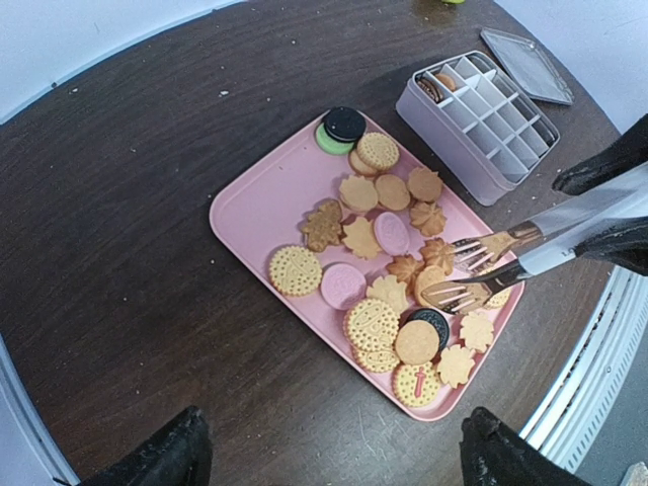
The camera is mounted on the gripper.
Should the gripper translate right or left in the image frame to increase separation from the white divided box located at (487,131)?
Left.
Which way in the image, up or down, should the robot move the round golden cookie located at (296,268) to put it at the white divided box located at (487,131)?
Up.
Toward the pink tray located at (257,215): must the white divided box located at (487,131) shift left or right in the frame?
Left.
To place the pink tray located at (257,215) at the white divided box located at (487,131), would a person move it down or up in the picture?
Up.
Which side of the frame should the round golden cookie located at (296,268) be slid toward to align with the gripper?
Right.
